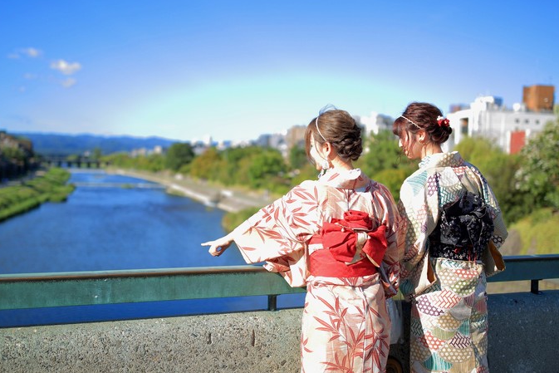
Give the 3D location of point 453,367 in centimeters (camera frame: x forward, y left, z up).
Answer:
(217, -68, -71)

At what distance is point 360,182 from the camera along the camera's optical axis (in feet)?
6.66

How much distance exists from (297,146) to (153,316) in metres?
73.6

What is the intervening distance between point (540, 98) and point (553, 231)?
47.2 ft

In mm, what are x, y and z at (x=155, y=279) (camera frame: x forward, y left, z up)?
(2190, 489, -368)

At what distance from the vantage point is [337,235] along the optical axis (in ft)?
6.39

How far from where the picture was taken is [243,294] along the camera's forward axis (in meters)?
2.31

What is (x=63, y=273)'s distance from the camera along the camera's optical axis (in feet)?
6.85

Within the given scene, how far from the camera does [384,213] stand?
6.79 ft

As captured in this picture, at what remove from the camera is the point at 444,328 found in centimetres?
217

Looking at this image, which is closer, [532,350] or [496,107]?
[532,350]

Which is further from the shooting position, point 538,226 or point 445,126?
point 538,226

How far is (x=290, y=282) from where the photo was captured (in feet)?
7.01

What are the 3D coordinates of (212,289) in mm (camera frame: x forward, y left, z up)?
(2277, 276, -423)

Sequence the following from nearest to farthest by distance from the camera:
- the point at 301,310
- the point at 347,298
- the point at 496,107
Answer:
the point at 347,298, the point at 301,310, the point at 496,107

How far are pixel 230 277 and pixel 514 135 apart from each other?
28.5 meters

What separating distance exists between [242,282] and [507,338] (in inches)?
54.1

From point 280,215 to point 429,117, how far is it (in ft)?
2.40

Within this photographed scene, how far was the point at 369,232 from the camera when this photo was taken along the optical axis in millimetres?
1956

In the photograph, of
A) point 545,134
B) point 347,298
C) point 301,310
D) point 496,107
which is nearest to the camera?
point 347,298

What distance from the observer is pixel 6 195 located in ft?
194

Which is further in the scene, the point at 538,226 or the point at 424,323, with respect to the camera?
the point at 538,226

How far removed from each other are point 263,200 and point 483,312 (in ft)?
179
